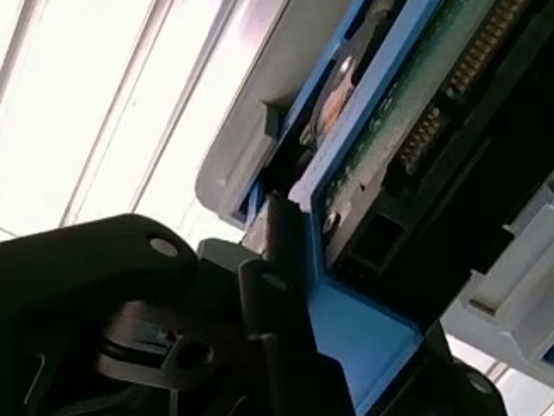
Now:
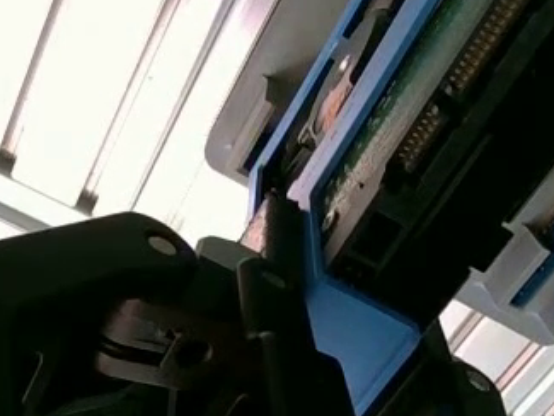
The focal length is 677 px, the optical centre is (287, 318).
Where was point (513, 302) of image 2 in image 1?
[547, 358]
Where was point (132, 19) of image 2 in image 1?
[111, 37]
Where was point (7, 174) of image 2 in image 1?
out of view
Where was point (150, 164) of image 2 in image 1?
[135, 200]
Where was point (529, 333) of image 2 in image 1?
out of view
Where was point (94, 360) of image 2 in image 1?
on the gripper
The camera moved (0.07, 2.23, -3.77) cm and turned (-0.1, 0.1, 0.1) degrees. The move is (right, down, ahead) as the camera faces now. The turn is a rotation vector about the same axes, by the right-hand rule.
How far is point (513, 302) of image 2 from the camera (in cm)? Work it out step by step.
Match in image 1: (547, 358)
Lens distortion: small
Corrected for the turn = (547, 358) rotated by (0.1, -0.1, -0.1) degrees = (546, 356)
Shift in y = 356 - 302 = 54 px
Pixels from centre = 356 - 318 = 38 px
Depth = (focal length · move down - pixels from centre · move ahead) / shift = (677 · 2.23 - 38 · (-3.77)) / 54 = (1509.71 - (-143.26)) / 54 = 1652.97 / 54 = 30.6 cm
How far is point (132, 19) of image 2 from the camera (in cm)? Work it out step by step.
Match in image 1: (111, 37)
Lens distortion: small
Corrected for the turn = (111, 37) rotated by (0.1, -0.1, -0.1) degrees = (109, 36)
Shift in x = 109 - 132 = -23 px
Pixels from centre = 109 - 287 = -178 px
Depth = (focal length · move right - pixels from centre · move ahead) / shift = (677 · 0.07 - (-178) · (-3.77)) / (-23) = (47.39 - 671.06) / (-23) = -623.67 / (-23) = 27.1 cm
